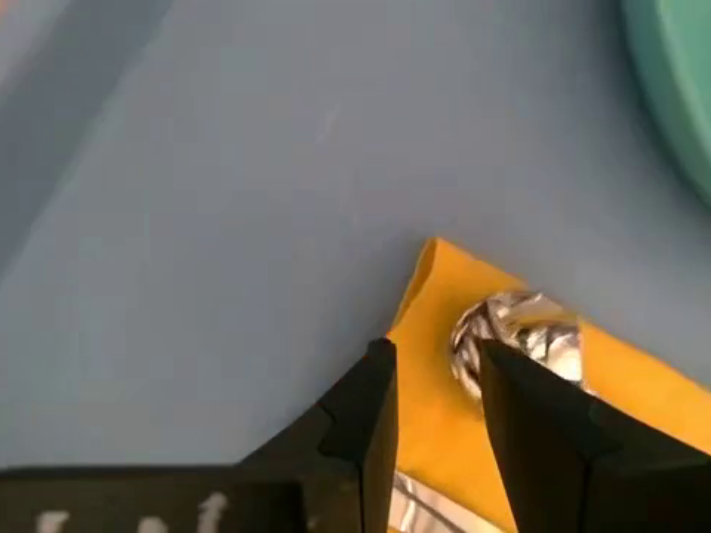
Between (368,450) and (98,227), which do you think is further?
(98,227)

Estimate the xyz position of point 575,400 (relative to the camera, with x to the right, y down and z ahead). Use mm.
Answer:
(34, 21, 71)

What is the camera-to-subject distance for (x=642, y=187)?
186mm

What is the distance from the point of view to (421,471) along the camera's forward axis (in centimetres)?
14.9

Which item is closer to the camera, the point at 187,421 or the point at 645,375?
the point at 187,421

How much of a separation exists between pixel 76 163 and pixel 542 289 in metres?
0.154

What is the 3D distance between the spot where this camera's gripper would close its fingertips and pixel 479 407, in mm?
55

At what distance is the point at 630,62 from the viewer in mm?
181

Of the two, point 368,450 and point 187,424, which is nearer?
point 368,450

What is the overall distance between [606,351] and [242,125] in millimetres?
150

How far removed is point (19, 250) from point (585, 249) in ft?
0.599

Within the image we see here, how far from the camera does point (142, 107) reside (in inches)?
5.40

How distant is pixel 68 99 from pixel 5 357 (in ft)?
0.224

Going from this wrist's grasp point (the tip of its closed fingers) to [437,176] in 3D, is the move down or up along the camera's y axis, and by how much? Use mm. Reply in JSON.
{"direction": "up", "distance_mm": 51}

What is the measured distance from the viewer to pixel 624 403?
0.174 meters

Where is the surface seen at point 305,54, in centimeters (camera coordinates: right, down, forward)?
(-1.5, -6.5, 14.8)

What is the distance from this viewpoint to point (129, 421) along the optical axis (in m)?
0.138

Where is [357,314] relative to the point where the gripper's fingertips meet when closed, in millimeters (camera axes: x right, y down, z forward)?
(-17, -5, 47)

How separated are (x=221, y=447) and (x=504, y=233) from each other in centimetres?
11.7

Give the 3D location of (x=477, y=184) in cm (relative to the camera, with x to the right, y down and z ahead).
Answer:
(4.3, -2.9, 16.6)

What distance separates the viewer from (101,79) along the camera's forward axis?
0.129 m

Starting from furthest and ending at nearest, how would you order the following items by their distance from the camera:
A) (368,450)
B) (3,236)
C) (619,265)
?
(619,265)
(3,236)
(368,450)

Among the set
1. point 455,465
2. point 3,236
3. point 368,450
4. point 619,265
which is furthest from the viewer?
point 619,265

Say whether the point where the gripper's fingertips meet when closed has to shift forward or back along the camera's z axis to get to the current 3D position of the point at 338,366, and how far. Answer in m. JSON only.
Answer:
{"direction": "forward", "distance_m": 0.046}

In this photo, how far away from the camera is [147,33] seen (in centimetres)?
13.4

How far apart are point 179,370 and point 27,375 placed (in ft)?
0.122

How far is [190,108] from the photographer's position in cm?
14.0
